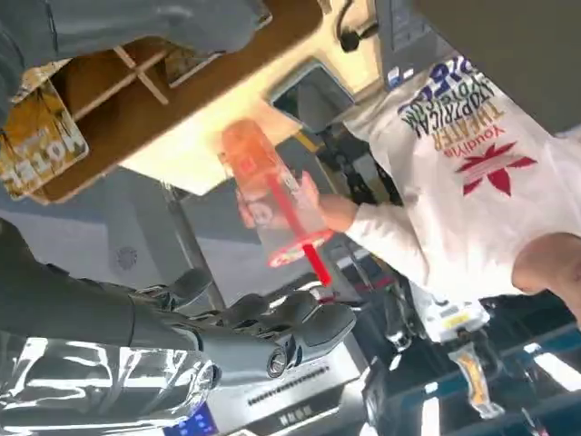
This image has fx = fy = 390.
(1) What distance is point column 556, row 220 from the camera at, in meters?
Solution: 0.761 m
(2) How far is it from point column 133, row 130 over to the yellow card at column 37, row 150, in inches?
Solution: 2.1 in
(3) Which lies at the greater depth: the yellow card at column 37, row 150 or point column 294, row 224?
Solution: point column 294, row 224
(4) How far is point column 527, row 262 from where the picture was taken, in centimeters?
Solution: 75.4 cm
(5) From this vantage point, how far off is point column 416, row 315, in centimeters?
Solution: 206.5 cm
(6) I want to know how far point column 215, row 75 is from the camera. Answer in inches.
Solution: 8.4 in
